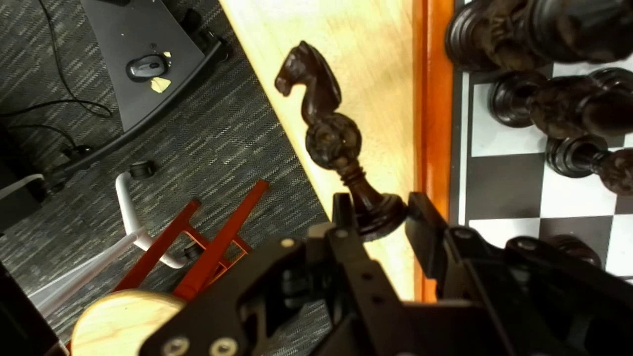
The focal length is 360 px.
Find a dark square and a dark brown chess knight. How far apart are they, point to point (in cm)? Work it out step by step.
Dark square: at (504, 177), depth ≈ 21.5 cm
Dark brown chess knight: at (333, 135), depth ≈ 15.1 cm
Difference across the image ≈ 10.6 cm
Depth difference = 21.5 - 15.1 = 6.4 cm
Straight-line distance = √(difference across the image² + depth difference²) = √(10.6² + 6.4²) = 12.4 cm
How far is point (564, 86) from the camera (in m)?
0.146
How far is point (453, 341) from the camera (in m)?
0.083
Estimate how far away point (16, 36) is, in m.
1.220
